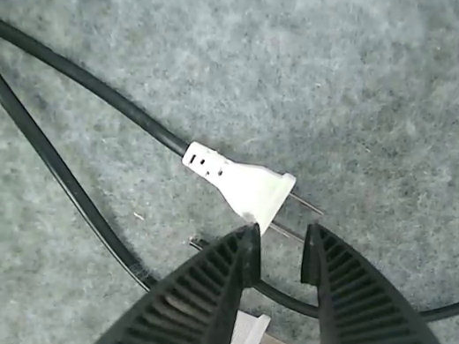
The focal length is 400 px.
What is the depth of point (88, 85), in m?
0.145
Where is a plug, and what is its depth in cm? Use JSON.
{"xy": [241, 183], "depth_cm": 14.2}
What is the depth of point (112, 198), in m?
0.152
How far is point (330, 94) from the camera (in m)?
0.151
